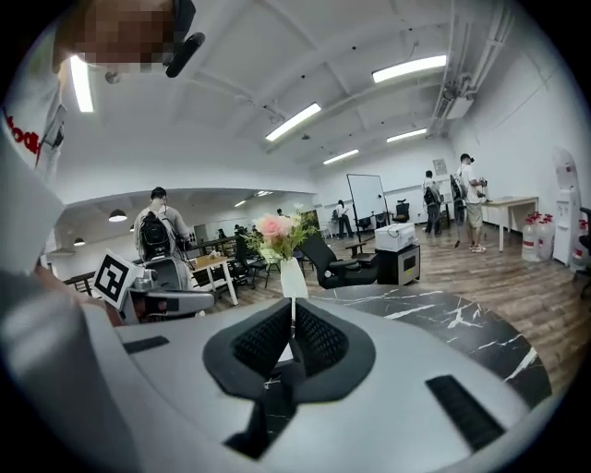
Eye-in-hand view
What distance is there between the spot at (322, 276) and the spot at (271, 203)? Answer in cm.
about 460.5 cm
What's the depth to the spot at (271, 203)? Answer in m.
about 5.504 m
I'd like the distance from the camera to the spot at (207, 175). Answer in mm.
about 2694 mm
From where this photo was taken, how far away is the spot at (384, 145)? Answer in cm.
about 397.3 cm
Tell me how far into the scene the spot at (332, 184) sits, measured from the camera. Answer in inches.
about 215.4 in
